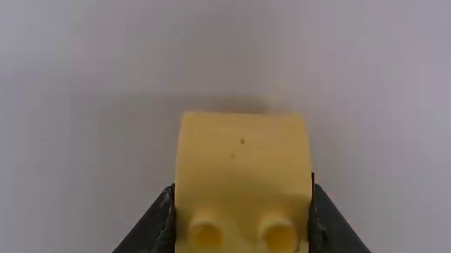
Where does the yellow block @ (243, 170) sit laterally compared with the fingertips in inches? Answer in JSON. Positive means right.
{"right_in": 0.1}

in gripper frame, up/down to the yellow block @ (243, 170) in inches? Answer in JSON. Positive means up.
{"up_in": 0.7}

